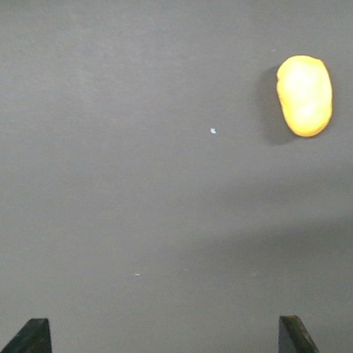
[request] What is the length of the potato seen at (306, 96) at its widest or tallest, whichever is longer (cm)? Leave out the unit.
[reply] 9.3
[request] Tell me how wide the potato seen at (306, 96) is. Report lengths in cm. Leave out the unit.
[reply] 6.0
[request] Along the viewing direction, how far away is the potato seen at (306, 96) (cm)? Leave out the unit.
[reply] 43.9
